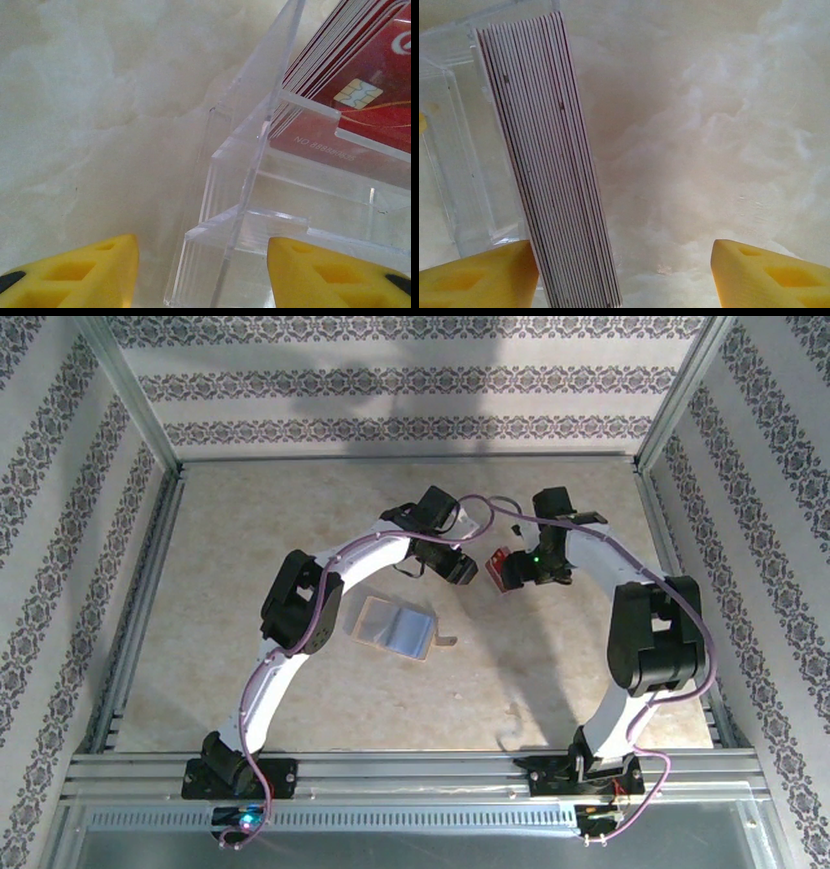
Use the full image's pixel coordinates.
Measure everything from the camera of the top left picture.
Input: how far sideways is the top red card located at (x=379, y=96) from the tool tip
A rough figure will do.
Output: For the top red card located at (x=379, y=96): 2 inches to the right.
